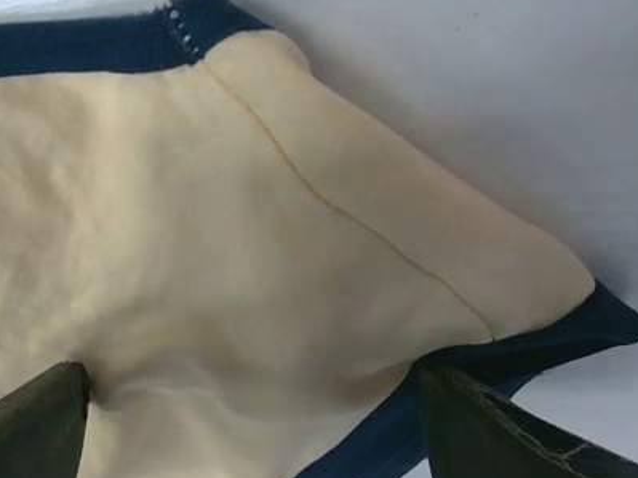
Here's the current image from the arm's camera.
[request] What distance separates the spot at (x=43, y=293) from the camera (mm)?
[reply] Around 129 mm.
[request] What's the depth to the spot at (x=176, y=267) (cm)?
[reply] Roughly 12.5 cm.
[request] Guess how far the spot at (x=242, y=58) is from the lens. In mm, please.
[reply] It's roughly 103 mm from the lens.
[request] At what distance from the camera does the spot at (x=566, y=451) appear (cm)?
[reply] Estimated at 9.5 cm.
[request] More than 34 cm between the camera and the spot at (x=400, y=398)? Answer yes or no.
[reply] No
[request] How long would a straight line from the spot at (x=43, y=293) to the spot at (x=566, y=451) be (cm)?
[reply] Estimated: 9.5 cm.
